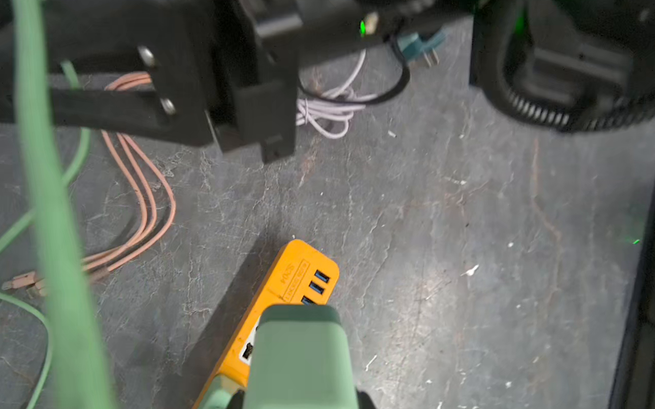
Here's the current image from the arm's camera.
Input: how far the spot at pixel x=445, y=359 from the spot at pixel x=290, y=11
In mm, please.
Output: It comes to 317 mm.
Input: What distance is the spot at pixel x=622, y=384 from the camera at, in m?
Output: Looks like 0.373 m.
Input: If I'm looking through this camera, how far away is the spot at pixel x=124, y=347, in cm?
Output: 24.3 cm, roughly.
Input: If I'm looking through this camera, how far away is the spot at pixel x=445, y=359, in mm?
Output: Approximately 320 mm.
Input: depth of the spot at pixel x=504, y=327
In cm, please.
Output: It's about 34.6 cm away.
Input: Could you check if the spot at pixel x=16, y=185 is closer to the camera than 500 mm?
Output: Yes.
